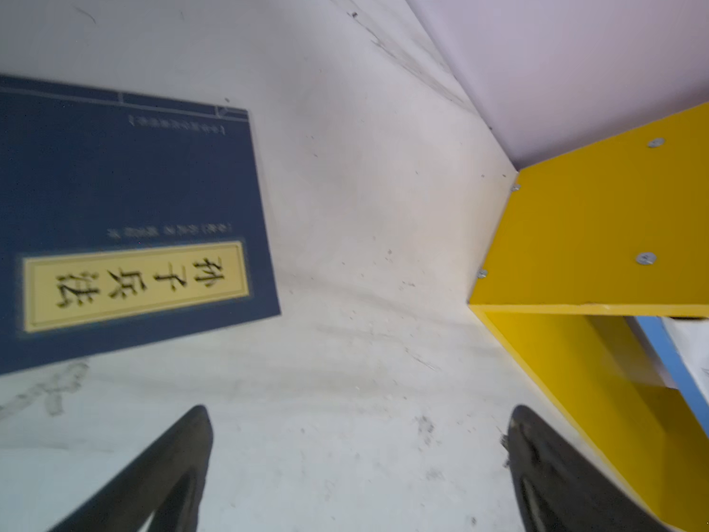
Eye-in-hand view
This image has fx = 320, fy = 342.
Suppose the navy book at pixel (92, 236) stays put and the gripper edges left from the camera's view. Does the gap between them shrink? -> yes
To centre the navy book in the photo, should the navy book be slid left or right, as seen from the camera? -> right
